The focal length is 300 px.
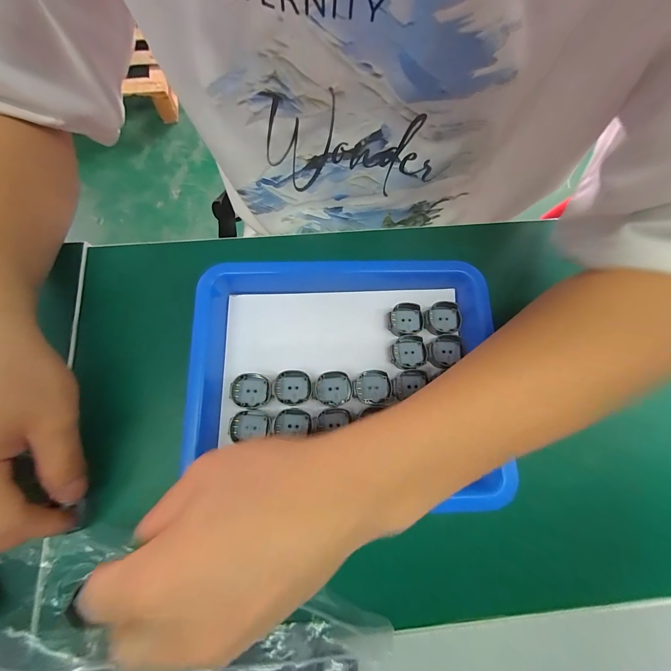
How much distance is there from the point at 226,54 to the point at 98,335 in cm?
22.3

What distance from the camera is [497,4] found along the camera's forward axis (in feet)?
0.450

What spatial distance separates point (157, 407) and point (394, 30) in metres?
0.309

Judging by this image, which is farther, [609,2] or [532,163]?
[532,163]

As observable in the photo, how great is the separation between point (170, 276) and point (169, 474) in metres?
0.176

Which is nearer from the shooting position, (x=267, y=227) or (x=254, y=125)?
(x=254, y=125)

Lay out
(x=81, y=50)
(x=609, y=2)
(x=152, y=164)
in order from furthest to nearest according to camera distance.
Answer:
1. (x=152, y=164)
2. (x=81, y=50)
3. (x=609, y=2)

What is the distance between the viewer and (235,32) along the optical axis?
0.169 m

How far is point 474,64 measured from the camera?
0.160 m

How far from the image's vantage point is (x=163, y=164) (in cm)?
116.3

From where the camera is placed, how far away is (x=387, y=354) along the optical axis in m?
0.233

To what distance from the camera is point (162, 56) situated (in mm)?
180

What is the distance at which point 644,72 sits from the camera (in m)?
0.137

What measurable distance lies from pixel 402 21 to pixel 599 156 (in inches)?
6.18

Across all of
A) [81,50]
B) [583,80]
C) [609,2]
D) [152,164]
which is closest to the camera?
[609,2]

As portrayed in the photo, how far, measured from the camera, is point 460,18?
5.66 inches

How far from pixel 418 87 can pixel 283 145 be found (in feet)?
0.336

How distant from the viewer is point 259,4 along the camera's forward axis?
0.509ft

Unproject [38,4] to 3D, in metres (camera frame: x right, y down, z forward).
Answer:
(-0.180, -0.201, 0.180)

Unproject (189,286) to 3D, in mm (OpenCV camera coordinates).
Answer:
(-142, -48, 290)

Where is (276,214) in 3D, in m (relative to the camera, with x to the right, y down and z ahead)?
(-0.054, -0.110, 0.270)

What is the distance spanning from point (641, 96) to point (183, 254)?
32.7 centimetres

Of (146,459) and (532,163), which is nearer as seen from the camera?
(532,163)
